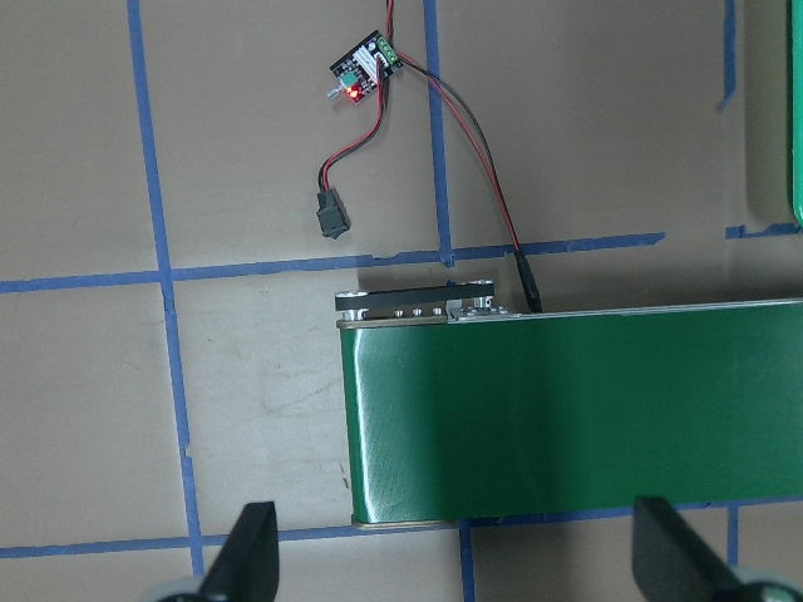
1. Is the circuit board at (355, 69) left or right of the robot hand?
I'd say left.
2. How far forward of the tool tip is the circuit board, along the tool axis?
33.7 cm or so.
